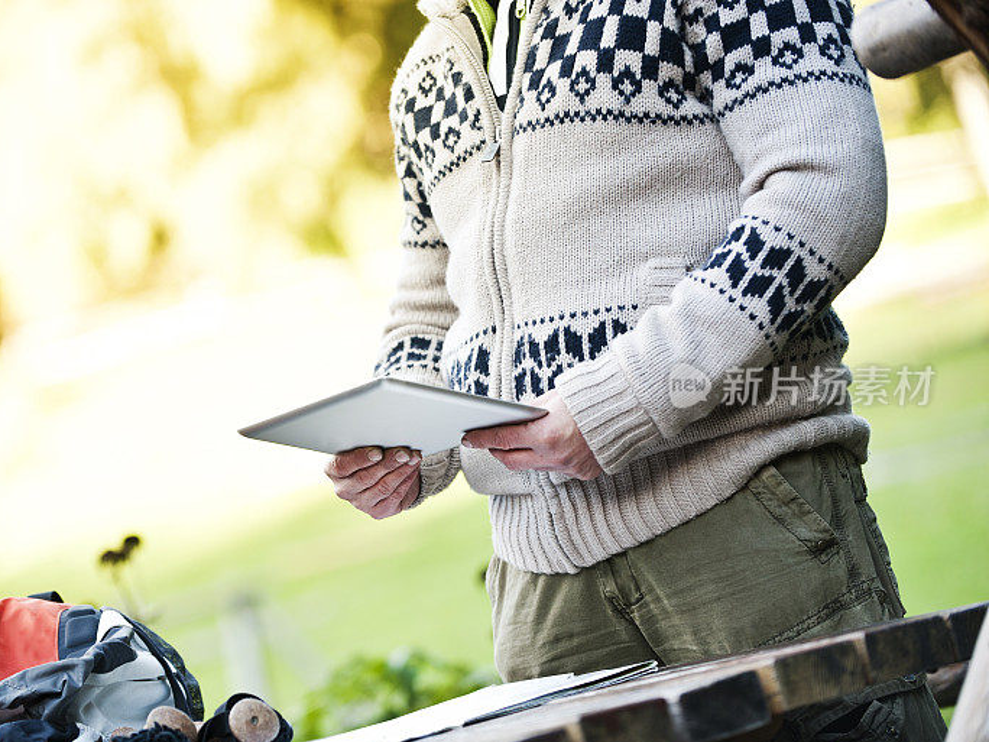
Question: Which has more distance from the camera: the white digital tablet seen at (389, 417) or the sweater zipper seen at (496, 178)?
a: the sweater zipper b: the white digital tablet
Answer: a: the sweater zipper

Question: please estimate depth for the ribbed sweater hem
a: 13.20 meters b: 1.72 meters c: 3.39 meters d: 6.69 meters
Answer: b: 1.72 meters

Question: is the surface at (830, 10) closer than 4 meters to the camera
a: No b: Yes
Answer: b: Yes

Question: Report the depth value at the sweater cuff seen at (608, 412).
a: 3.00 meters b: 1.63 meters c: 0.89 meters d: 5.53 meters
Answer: b: 1.63 meters

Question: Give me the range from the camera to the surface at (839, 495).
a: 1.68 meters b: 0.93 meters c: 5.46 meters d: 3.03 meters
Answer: a: 1.68 meters

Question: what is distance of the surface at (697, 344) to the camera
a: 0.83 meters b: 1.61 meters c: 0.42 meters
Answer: b: 1.61 meters

